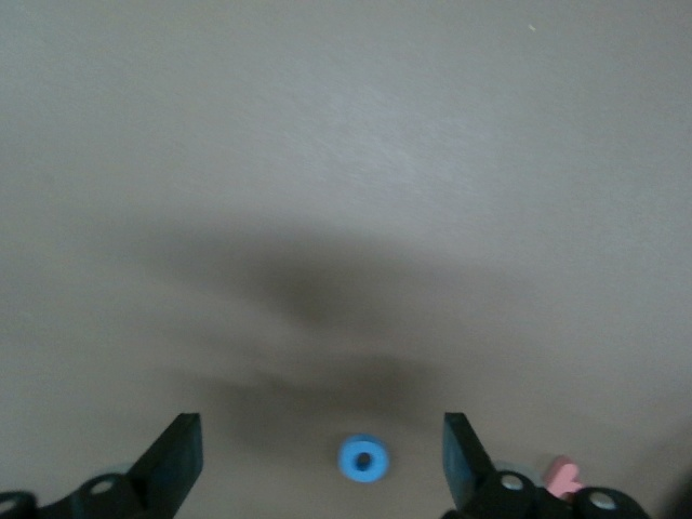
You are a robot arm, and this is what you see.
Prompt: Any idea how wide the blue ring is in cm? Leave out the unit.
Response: 2.7

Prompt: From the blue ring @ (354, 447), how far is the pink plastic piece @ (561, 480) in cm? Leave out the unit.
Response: 11.4

